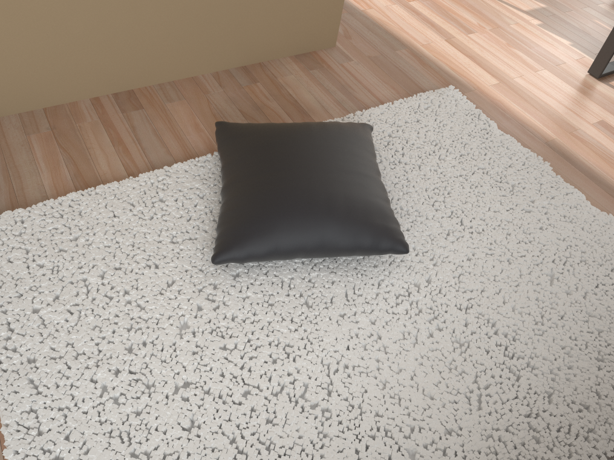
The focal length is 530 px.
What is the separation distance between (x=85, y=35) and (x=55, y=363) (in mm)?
1155

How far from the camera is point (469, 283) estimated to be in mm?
1676

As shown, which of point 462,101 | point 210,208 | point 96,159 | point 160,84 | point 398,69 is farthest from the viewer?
point 398,69

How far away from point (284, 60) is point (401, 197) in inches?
37.8

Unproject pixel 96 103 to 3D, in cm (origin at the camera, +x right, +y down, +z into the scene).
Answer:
(-82, -49, 204)

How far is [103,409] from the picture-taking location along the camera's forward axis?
1.30 meters

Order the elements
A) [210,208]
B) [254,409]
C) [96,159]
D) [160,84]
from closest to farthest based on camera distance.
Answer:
[254,409] < [210,208] < [96,159] < [160,84]

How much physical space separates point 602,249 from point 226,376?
133 centimetres

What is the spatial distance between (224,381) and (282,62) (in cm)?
154

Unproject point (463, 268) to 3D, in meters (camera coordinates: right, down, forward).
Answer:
(0.49, 0.12, 1.71)

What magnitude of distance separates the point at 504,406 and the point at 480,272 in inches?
16.7

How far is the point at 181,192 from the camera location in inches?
69.0

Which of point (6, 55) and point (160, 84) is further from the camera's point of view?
point (160, 84)

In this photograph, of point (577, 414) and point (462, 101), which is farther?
point (462, 101)

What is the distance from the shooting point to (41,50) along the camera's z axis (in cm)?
181

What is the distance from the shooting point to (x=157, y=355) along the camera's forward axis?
1397 millimetres

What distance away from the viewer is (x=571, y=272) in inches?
69.3

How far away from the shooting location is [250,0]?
2.10 metres

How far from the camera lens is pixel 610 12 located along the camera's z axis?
3.26 metres

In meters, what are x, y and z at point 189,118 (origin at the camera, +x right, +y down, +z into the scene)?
(-0.46, -0.43, 2.05)

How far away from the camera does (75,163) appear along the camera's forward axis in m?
1.82

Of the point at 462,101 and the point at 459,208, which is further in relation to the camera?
the point at 462,101

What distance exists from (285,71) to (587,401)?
1684 mm
